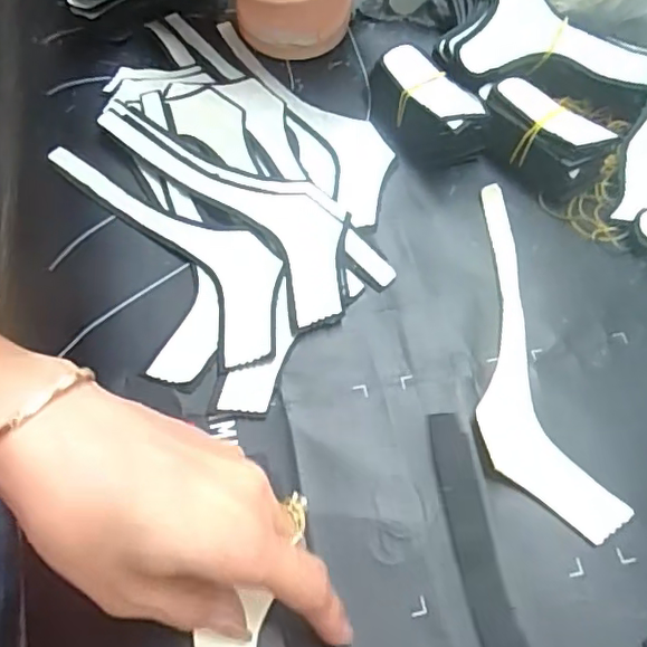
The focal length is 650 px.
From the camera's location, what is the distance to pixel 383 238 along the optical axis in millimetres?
370

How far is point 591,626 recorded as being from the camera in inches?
11.79

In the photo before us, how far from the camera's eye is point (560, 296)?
0.359m

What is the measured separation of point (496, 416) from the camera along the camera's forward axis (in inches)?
12.88

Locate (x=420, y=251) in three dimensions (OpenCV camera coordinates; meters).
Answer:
(0.054, -0.043, 0.366)

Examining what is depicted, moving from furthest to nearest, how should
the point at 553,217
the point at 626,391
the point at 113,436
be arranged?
the point at 553,217 > the point at 626,391 > the point at 113,436

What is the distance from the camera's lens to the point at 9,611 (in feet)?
1.295

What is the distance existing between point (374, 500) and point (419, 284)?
0.373 feet

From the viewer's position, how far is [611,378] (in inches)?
13.55

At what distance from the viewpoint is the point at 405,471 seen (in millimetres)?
321

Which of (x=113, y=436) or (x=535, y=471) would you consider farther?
(x=535, y=471)

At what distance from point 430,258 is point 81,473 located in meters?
0.216

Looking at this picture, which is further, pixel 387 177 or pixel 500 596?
pixel 387 177

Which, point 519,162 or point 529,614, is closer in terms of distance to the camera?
point 529,614

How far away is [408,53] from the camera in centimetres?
37.9

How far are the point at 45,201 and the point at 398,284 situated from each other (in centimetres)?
22.2

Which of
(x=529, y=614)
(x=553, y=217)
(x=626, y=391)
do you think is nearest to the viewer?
(x=529, y=614)

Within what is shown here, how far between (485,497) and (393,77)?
23.7 cm

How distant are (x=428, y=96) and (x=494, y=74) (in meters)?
0.047

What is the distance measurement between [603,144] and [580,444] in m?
0.162

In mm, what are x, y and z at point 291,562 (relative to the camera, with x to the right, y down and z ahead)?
(-12, 84, 254)

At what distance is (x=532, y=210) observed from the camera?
0.380 meters

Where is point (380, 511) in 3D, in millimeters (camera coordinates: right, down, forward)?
(25, 82, 313)
